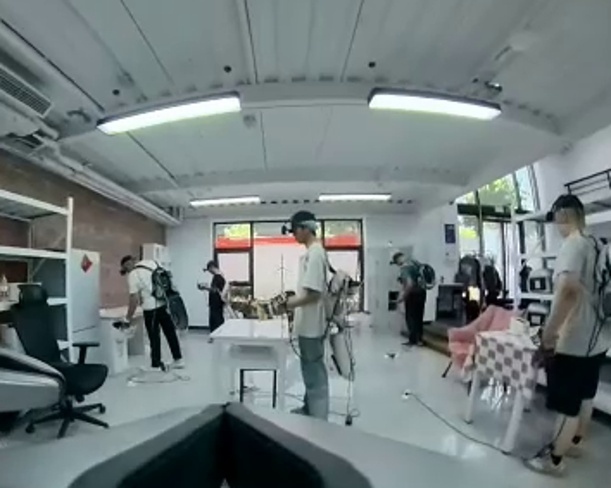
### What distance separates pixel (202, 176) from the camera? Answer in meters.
3.79 m.

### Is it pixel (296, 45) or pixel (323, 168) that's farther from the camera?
Pixel (323, 168).

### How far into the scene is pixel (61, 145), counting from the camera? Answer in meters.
2.11 m.

